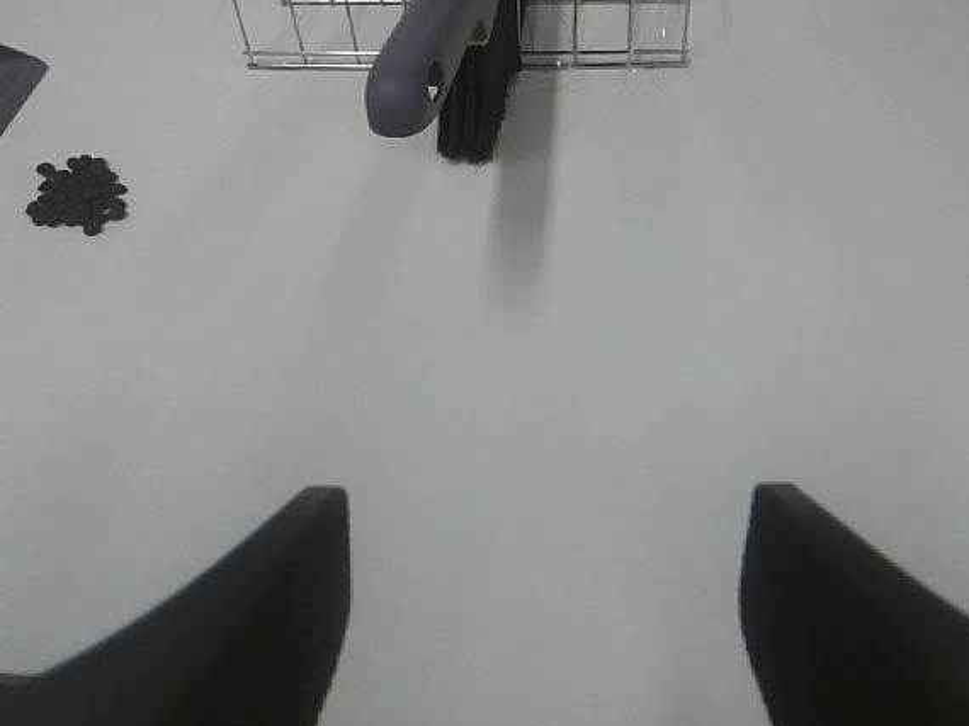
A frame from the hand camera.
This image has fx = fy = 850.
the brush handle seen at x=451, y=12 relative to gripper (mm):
35 left; 66 up; 298 forward
